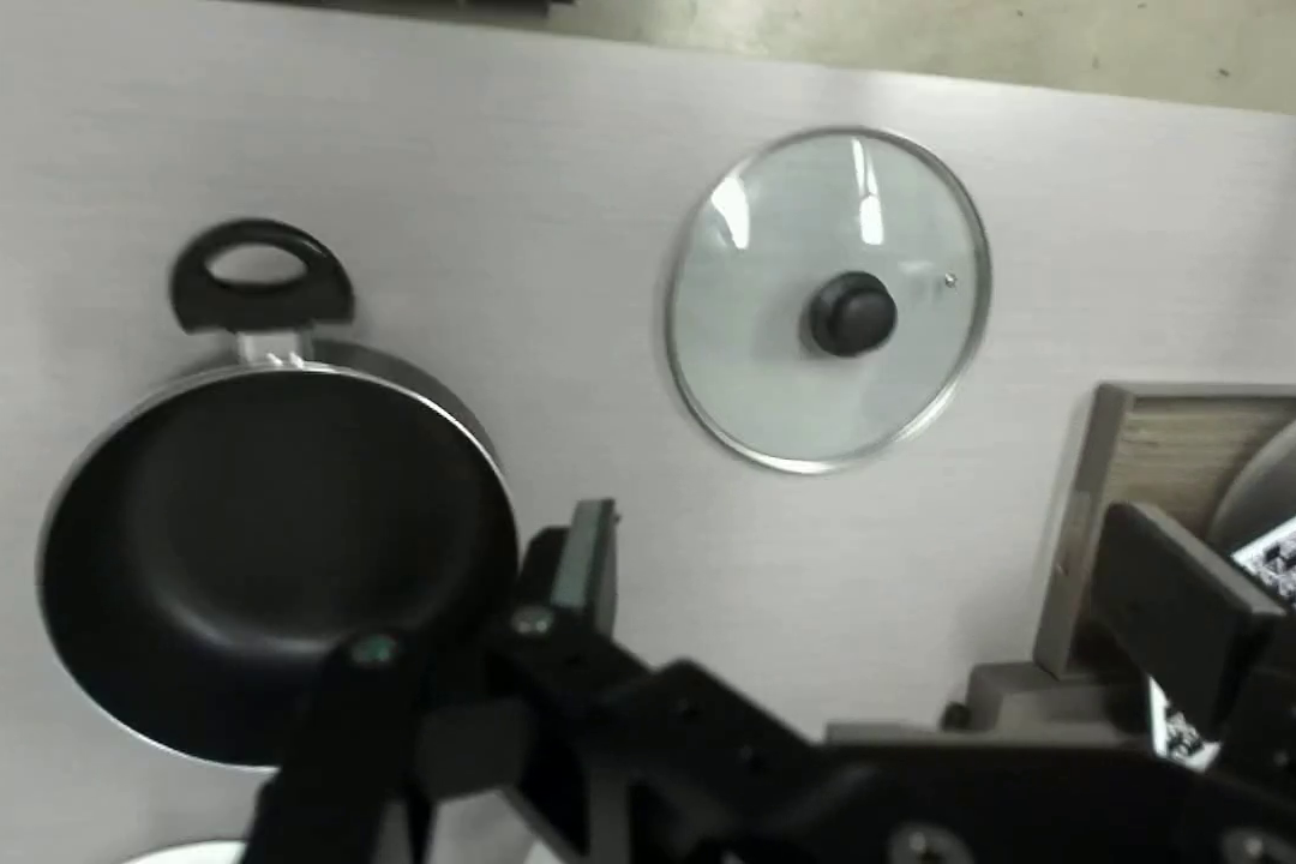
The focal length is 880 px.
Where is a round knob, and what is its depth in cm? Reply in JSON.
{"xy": [855, 313], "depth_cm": 59.2}
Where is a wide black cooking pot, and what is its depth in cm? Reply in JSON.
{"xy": [283, 517], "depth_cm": 57.0}
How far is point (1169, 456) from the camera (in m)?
0.726
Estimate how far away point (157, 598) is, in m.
0.544
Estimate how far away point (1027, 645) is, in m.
0.775
